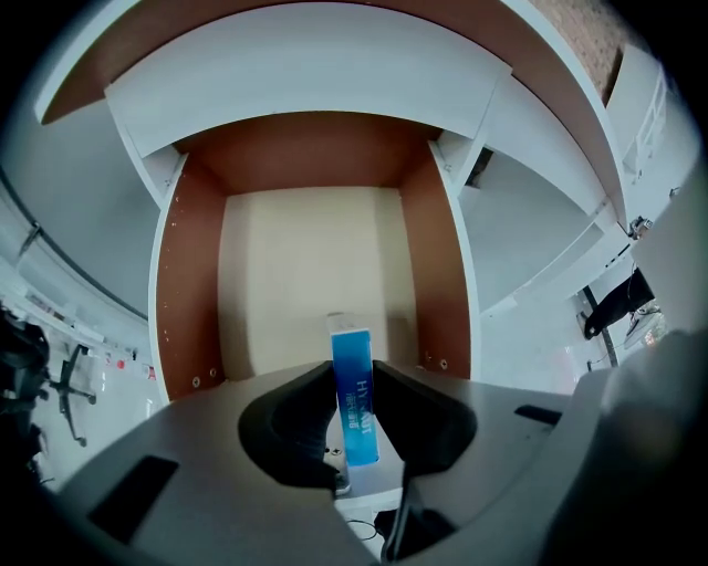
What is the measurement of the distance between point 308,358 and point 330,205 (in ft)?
0.700

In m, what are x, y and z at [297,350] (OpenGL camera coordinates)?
(-0.071, -0.086, -0.197)

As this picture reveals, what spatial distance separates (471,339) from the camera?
13.2cm

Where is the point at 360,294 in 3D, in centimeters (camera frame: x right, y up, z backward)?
(0.9, -1.5, -21.8)

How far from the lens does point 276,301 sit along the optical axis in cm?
20.3

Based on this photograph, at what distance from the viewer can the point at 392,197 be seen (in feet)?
0.804

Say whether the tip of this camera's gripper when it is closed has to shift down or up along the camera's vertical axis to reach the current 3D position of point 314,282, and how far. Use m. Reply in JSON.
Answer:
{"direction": "up", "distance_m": 0.054}

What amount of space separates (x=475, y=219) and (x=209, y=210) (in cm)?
95.7

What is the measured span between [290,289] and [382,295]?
12.0cm

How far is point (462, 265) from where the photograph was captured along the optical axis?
144 millimetres

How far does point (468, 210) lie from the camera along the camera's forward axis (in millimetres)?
707

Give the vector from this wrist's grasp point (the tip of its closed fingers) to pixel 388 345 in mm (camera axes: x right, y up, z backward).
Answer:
(38, -28, -98)

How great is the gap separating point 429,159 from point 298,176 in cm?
17.9

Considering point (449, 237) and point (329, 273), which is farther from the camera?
point (329, 273)

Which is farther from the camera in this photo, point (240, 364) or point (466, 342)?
point (240, 364)

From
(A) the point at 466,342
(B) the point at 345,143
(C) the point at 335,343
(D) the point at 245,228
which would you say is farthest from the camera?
(D) the point at 245,228

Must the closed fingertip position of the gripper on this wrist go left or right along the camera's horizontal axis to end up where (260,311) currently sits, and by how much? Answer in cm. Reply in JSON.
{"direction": "left", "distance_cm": 12.8}

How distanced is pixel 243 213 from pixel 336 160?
152 mm

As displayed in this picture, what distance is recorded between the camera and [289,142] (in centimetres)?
16.0

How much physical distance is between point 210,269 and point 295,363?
0.172 metres

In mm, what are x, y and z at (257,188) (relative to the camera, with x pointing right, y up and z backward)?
(-148, 146, -218)

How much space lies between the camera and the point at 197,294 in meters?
0.162

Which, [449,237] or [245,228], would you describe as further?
[245,228]

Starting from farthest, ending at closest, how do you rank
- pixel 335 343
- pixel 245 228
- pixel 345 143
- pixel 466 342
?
pixel 245 228 > pixel 345 143 > pixel 466 342 > pixel 335 343

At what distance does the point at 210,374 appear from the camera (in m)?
0.163

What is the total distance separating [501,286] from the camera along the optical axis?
56.8 centimetres

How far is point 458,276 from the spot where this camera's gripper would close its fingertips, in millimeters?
119
